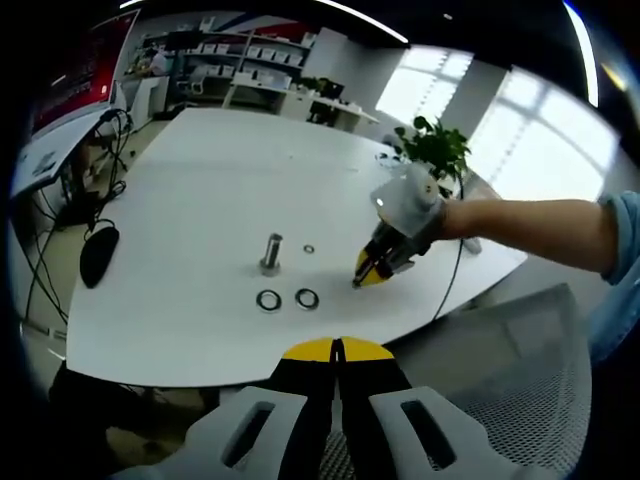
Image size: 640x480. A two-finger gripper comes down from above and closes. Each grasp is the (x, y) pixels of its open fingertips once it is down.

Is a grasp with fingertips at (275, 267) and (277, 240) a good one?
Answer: Yes

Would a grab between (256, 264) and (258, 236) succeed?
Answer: No

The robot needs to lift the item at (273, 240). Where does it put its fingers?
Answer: [[263, 243], [281, 261]]

